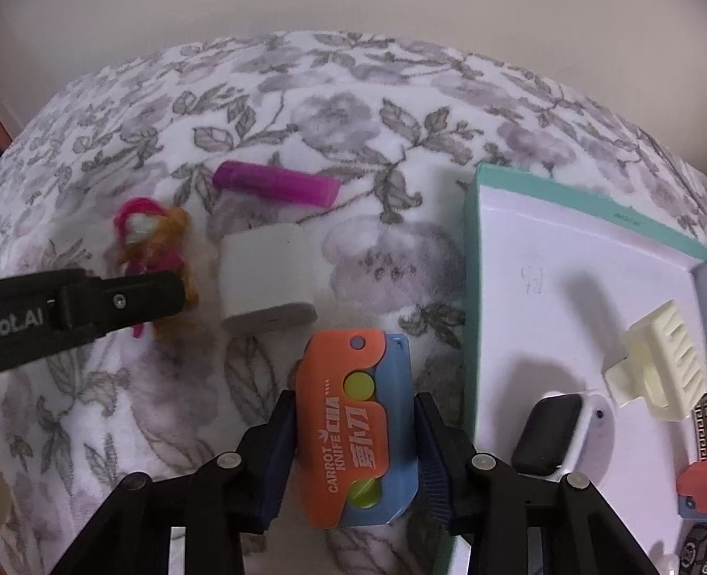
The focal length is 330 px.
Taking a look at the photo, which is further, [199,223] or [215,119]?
[215,119]

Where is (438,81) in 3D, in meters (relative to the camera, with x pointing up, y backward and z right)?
(0.184, -0.243, 0.075)

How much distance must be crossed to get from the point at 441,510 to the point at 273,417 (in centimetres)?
5.9

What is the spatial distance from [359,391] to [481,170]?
0.13 metres

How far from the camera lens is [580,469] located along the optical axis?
0.367ft

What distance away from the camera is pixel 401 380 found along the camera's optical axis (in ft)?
0.35

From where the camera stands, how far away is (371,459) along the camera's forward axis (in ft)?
0.31

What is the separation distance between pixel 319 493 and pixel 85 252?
0.728 ft

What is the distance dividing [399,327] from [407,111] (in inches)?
6.62

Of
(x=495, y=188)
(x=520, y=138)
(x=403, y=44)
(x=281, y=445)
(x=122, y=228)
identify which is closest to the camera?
(x=281, y=445)

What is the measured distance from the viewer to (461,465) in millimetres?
74

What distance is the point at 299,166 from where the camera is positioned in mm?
195

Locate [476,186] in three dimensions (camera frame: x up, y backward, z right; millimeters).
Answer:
(50, -145, 59)

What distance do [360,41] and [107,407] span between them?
396mm

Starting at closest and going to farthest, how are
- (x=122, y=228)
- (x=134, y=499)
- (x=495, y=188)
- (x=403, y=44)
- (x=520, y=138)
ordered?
(x=134, y=499)
(x=122, y=228)
(x=495, y=188)
(x=520, y=138)
(x=403, y=44)

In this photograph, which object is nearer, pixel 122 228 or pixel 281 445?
pixel 281 445

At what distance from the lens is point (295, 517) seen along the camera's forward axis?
112 mm

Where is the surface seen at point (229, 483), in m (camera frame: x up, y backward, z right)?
(-0.047, -0.065, -0.031)

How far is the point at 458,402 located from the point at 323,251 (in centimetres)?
9.9

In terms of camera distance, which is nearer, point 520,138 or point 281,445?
point 281,445

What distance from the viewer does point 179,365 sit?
0.466 ft

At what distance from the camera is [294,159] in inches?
7.80

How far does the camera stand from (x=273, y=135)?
8.32 inches
